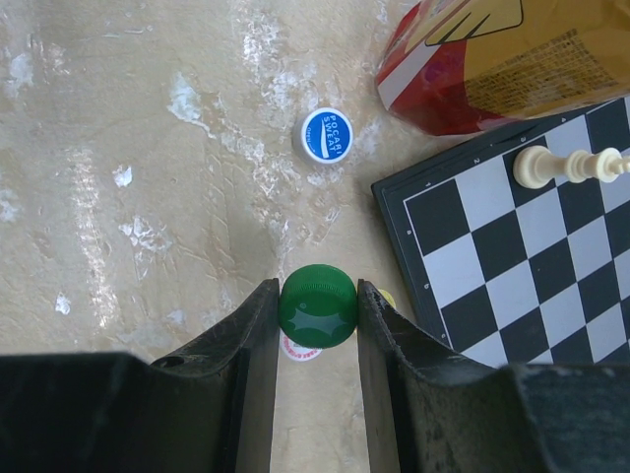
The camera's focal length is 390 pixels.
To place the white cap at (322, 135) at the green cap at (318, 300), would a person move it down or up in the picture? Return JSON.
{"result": "down"}

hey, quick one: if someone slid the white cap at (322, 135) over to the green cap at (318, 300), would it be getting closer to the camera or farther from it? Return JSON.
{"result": "closer"}

